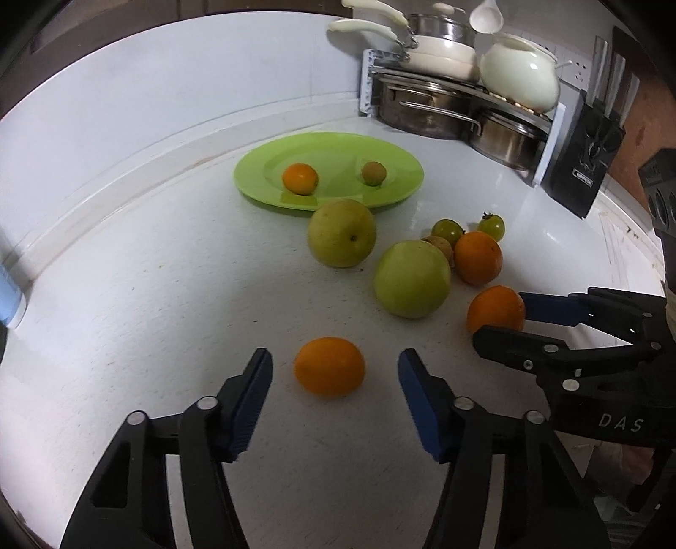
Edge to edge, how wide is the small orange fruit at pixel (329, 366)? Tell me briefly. The breadth of the small orange fruit at pixel (329, 366) is about 1.4 inches.
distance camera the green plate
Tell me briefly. From the viewpoint of this photo, the green plate is 12.6 inches away.
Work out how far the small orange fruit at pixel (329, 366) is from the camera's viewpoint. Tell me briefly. The depth of the small orange fruit at pixel (329, 366) is 4.7 inches.
